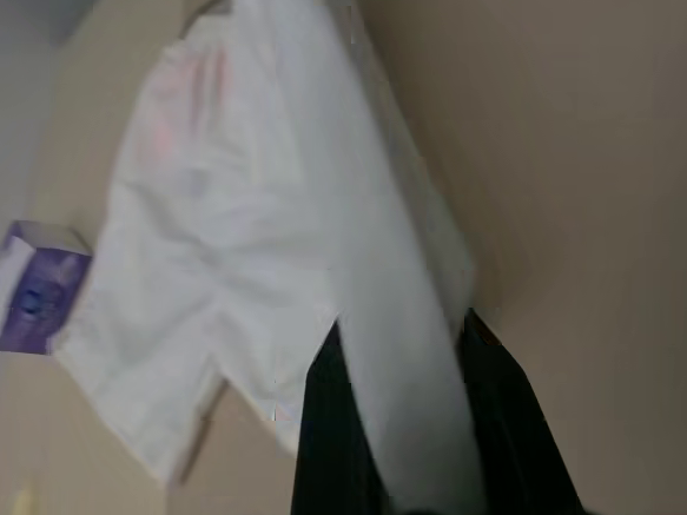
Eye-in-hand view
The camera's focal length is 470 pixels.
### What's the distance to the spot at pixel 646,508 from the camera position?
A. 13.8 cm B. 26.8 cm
A

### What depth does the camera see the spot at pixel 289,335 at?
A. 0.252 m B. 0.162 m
A

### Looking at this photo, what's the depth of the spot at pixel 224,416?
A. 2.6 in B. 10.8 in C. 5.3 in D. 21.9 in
B

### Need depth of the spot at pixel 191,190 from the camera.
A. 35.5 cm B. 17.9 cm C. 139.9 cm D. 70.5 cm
A

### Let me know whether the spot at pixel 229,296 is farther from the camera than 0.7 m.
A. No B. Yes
A

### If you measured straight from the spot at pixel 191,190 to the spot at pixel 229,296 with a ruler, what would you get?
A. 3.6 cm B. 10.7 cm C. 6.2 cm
B

